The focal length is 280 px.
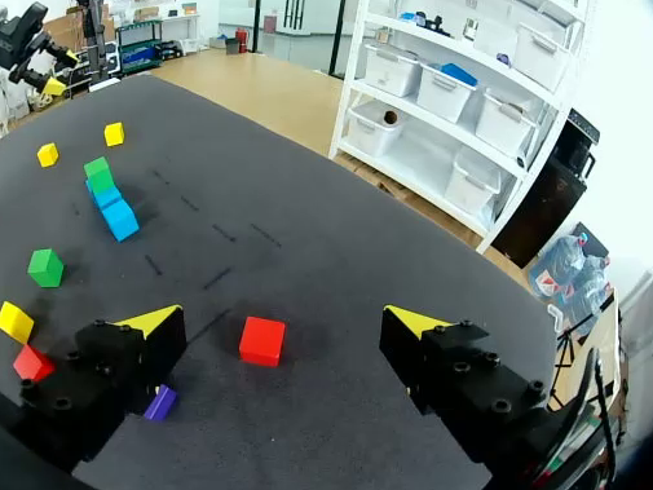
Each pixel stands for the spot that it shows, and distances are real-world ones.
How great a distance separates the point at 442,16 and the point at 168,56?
316.4 centimetres

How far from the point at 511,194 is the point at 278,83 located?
92.24 inches

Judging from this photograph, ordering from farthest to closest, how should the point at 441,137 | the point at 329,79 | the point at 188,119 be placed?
the point at 329,79, the point at 441,137, the point at 188,119

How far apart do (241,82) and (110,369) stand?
2.875 metres

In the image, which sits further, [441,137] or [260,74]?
[260,74]

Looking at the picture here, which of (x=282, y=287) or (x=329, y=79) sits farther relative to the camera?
(x=329, y=79)

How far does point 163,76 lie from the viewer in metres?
2.175

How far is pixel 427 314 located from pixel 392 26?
1.336m

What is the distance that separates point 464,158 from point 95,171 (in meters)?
1.553

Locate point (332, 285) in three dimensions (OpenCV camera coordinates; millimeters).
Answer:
(7, 40, 273)

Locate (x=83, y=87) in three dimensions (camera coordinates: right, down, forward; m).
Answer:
(-2.698, -1.716, 1.745)

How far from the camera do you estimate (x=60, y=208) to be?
239 millimetres

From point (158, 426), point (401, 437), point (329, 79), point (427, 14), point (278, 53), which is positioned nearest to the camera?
point (158, 426)

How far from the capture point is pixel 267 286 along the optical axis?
0.256m

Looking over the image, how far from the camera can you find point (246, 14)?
103.32 inches

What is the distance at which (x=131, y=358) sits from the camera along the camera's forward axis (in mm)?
59

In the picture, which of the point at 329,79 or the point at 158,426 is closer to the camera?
the point at 158,426

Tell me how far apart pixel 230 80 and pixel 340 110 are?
1.591m

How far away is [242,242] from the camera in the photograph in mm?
282

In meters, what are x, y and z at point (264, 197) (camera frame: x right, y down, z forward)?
(-0.077, -0.060, 0.333)

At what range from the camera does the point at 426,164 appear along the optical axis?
1559mm

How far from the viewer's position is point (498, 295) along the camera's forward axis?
12.02 inches

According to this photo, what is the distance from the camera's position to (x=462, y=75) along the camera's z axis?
1.084 m
